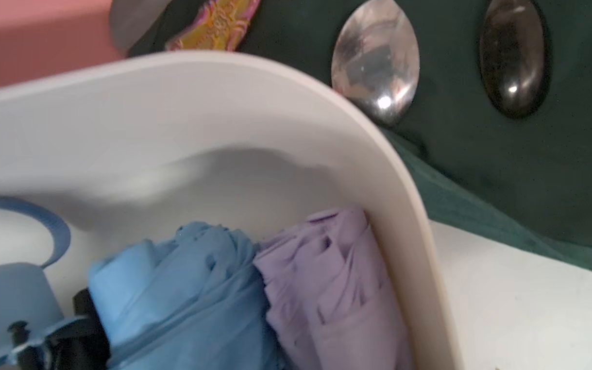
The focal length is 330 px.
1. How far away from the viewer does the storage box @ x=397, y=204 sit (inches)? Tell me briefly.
About 3.1 inches from the camera.
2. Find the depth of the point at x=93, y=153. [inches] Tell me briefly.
Estimated at 4.4 inches.
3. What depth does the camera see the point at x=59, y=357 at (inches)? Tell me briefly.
Close to 4.0 inches.
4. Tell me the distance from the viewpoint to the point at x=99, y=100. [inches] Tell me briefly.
Around 3.5 inches.
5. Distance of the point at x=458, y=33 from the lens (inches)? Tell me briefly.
Close to 5.7 inches.
